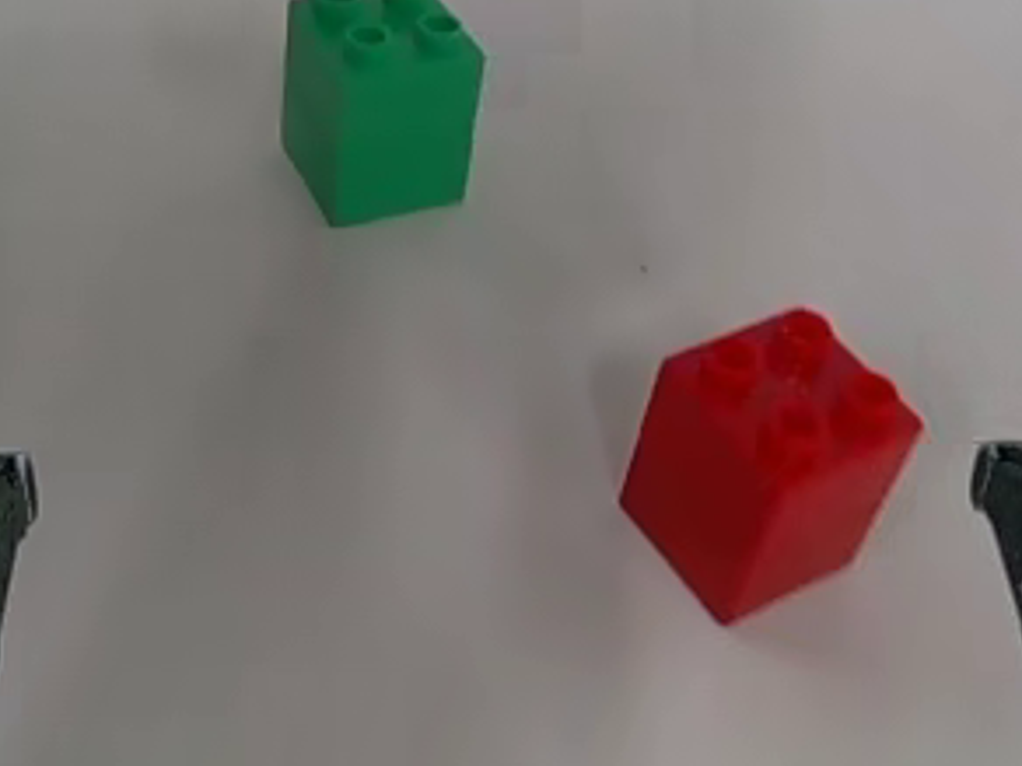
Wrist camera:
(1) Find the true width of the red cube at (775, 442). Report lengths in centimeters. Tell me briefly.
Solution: The true width of the red cube at (775, 442) is 4.7 cm.
